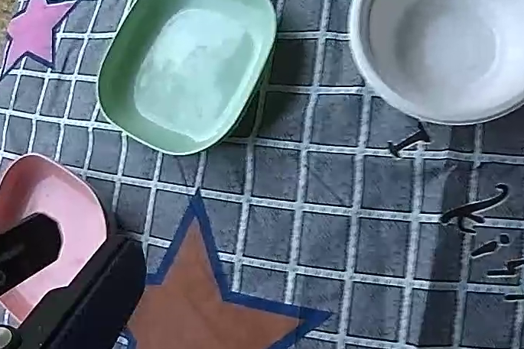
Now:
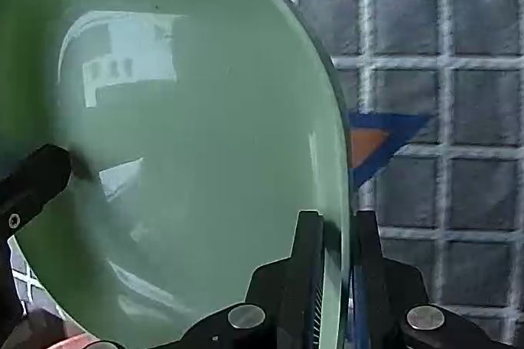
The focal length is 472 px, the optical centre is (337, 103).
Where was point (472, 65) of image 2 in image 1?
[367, 280]
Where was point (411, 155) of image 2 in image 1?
[317, 338]
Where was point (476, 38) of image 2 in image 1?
[373, 261]
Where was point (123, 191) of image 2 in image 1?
hidden
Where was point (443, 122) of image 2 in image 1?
[342, 318]
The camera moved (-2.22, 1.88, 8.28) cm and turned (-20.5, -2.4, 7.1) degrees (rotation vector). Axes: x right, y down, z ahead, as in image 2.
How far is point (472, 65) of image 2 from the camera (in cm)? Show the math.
In image 1: (367, 280)
Lens distortion: too large to triangulate
Depth ≈ 19.6 cm
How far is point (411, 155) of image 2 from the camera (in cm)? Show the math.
In image 1: (317, 338)
Lens distortion: too large to triangulate
Depth ≈ 20.6 cm
